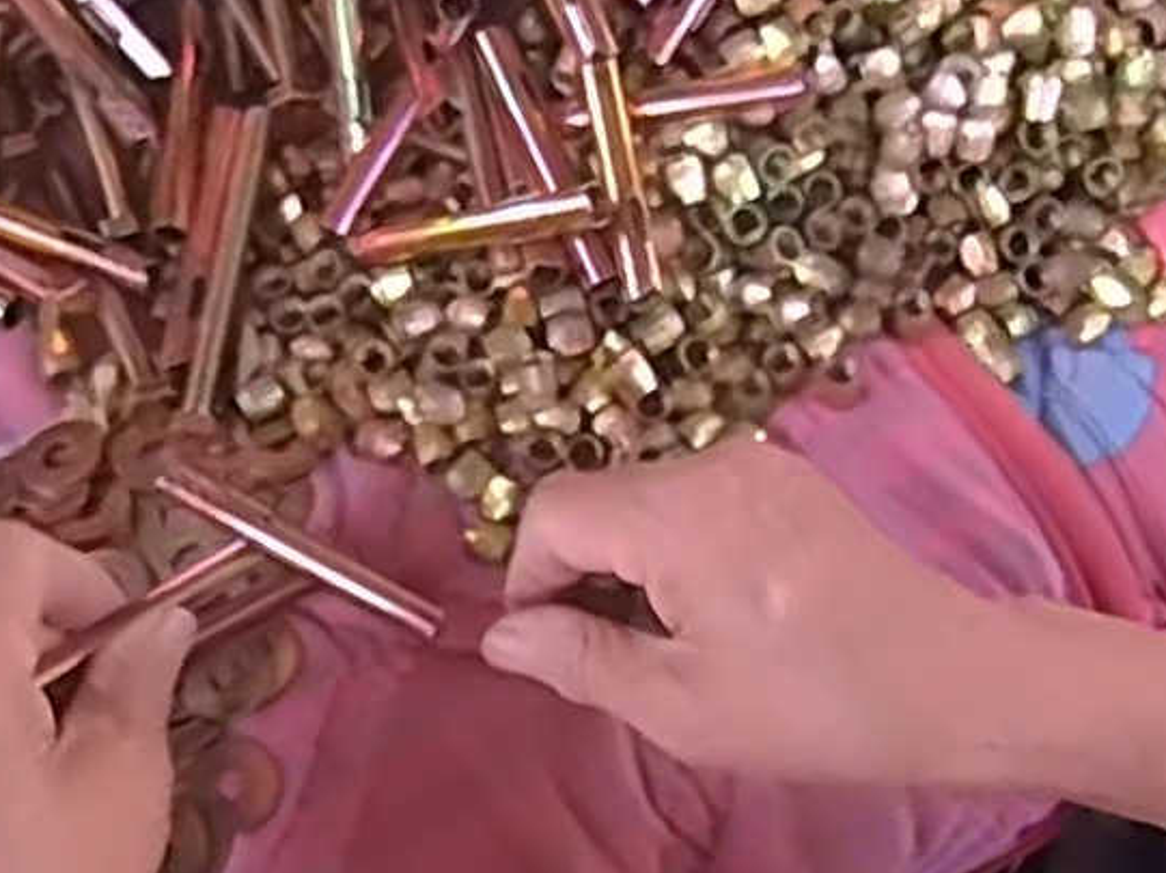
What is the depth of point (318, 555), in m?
0.384
